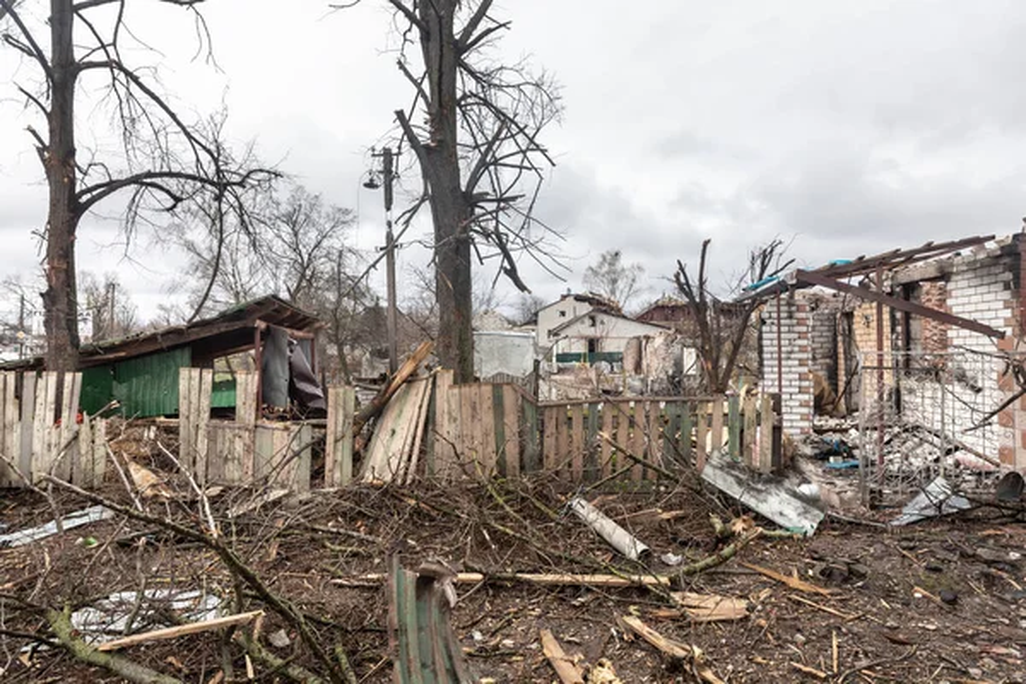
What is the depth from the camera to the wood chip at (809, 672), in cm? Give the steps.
Edges: (790, 664), (828, 677)
Physical size across the view ≈ 21.8 cm
Size in pixels = √((828 - 790)² + (677 - 664)²) = 40 px
Focal length ≈ 610 px
Distance from the camera = focal length × physical size / size in pixels = 610 × 21.8 / 40 = 332.4 cm
